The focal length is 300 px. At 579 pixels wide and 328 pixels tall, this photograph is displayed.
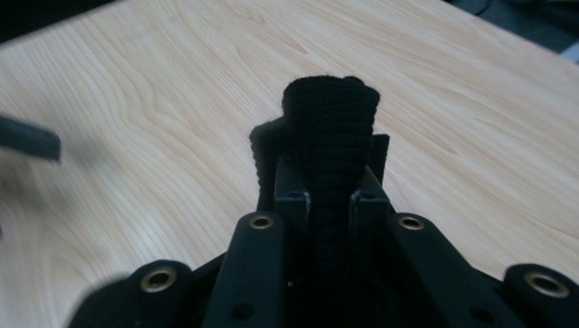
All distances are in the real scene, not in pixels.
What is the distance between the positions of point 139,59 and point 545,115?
40.2 cm

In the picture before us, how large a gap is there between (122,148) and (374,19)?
30.7cm

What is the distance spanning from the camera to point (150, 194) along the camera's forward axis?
0.229 m

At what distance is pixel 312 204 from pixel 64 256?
0.697 feet

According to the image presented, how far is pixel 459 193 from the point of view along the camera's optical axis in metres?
0.228

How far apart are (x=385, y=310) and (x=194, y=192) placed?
18.5 centimetres

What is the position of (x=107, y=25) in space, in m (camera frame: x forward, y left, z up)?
(0.350, 0.216, 0.164)

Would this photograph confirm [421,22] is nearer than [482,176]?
No

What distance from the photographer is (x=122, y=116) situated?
0.895 feet

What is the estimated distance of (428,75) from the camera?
29.8 centimetres

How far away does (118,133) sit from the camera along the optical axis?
0.861ft

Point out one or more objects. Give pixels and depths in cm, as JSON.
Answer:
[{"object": "black sock", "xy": [332, 129], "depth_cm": 8.1}]

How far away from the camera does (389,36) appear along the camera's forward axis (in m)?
0.334

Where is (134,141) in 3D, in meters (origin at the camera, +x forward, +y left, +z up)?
(0.257, 0.134, 0.019)

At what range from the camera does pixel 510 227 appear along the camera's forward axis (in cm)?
21.3

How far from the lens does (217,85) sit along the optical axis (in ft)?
0.961

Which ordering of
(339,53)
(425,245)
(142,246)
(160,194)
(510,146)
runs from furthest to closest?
1. (339,53)
2. (510,146)
3. (160,194)
4. (142,246)
5. (425,245)

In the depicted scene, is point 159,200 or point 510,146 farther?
point 510,146
